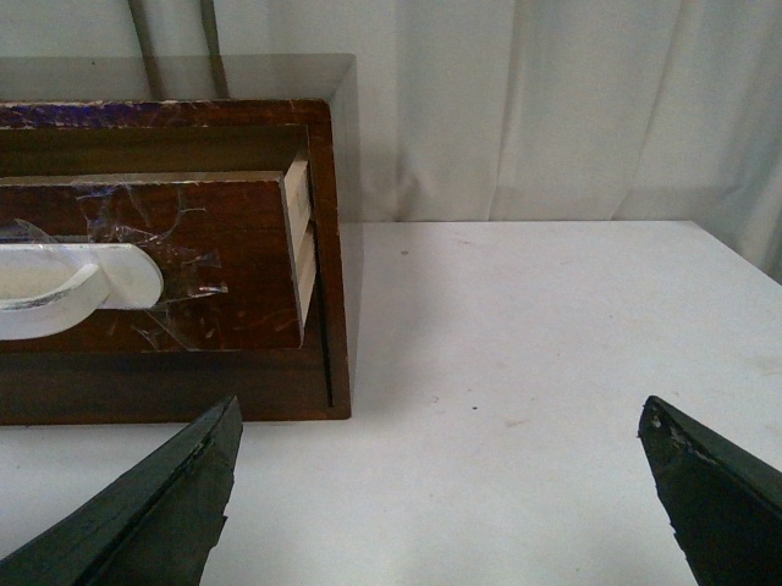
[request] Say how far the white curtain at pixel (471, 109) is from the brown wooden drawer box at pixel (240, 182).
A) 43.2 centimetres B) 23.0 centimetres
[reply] A
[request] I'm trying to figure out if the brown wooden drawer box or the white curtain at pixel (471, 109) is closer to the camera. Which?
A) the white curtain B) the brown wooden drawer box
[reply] B
